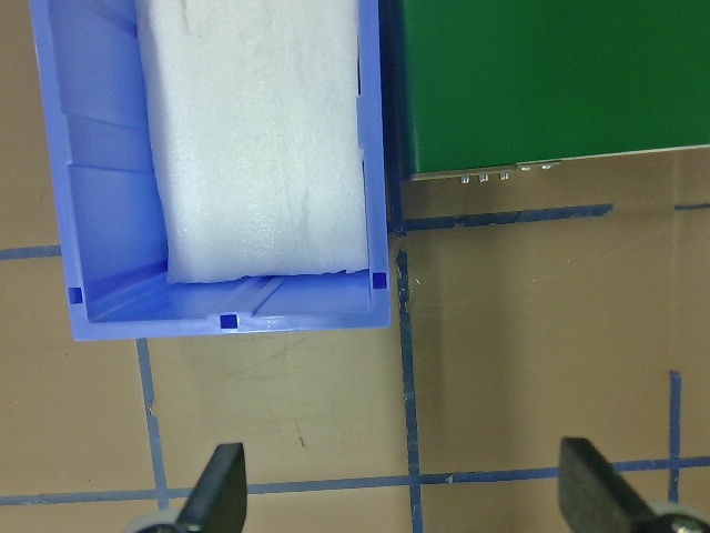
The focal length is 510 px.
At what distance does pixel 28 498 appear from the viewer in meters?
0.496

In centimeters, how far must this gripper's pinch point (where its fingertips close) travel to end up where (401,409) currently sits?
32.3

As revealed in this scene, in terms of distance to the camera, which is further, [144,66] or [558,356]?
[558,356]

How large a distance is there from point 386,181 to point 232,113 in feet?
0.449

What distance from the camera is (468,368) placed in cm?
46.7

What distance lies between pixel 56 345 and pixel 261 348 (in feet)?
0.623

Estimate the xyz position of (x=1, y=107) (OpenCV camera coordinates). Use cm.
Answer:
(-30.8, -13.9, 44.2)

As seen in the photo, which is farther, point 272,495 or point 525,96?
point 272,495

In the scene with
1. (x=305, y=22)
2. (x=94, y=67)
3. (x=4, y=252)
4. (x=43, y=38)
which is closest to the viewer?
(x=43, y=38)

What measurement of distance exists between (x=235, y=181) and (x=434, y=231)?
0.567ft

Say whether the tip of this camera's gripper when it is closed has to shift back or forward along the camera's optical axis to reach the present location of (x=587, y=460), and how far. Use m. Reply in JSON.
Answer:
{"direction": "back", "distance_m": 0.031}

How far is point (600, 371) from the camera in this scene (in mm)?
465

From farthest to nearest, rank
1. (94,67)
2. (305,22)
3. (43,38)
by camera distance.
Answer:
(305,22), (94,67), (43,38)

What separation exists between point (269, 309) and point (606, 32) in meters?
0.297

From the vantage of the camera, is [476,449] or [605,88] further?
[476,449]

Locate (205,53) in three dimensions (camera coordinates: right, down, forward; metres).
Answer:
(-0.118, -0.166, 0.398)

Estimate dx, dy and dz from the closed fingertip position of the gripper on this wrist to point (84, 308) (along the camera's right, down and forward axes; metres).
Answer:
(-0.184, -0.033, 0.163)

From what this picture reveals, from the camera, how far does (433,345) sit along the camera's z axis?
0.465 meters

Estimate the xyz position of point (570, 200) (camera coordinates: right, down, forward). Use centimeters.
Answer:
(18.3, -5.9, 44.3)

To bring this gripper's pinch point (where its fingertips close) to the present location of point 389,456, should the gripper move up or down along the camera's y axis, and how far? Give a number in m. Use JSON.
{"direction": "down", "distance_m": 0.119}

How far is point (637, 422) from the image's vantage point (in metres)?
0.472

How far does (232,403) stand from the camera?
477mm

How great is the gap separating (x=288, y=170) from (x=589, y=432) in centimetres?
35.9

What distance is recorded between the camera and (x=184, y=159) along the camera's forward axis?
1.339ft

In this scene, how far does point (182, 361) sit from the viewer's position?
472 mm

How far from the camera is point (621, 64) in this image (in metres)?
0.355

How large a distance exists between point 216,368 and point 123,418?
0.337 feet
